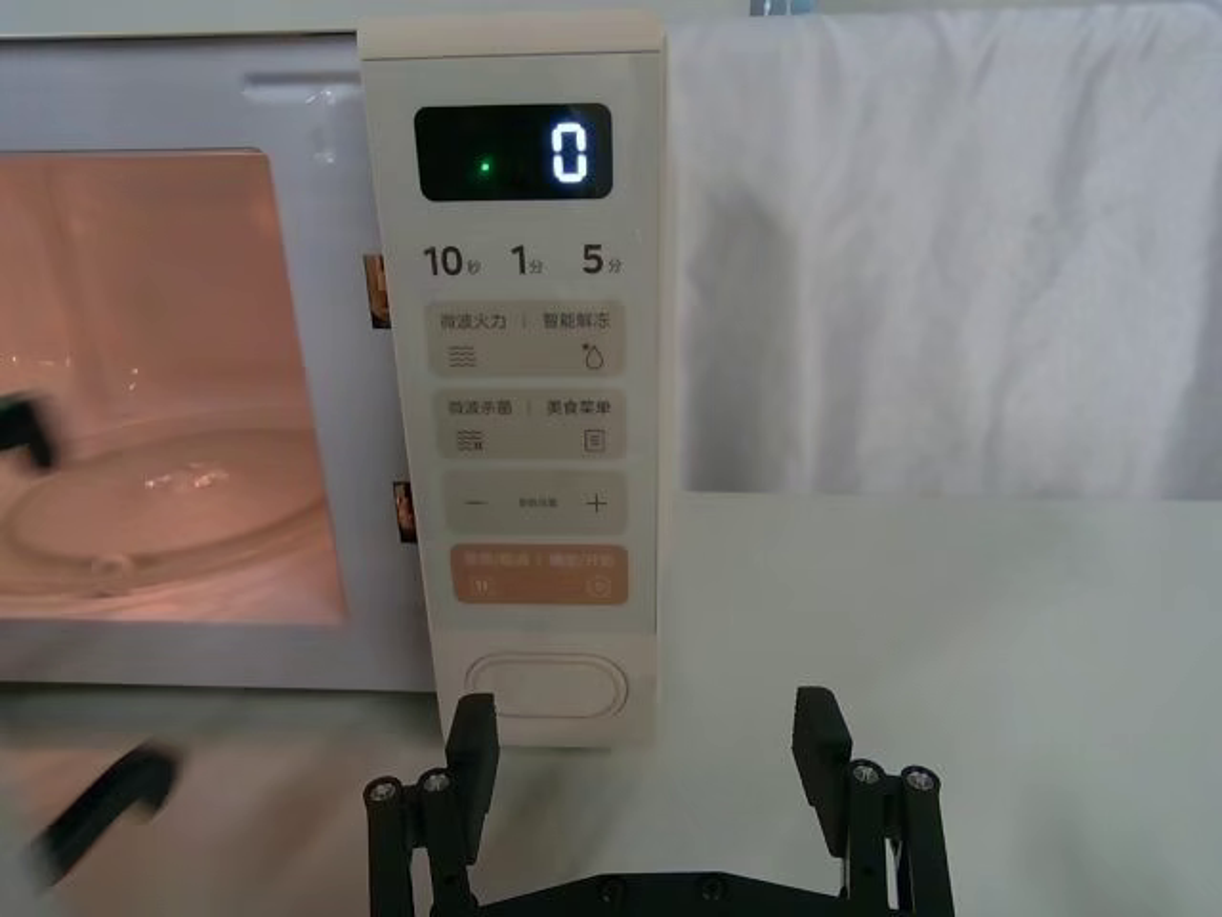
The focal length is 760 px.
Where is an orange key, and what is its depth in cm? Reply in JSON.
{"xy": [539, 572], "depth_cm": 24.8}
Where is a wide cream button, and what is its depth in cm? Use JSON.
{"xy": [547, 686], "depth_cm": 26.7}
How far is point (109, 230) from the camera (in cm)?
49.8
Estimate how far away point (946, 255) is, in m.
0.526
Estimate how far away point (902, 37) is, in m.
0.479
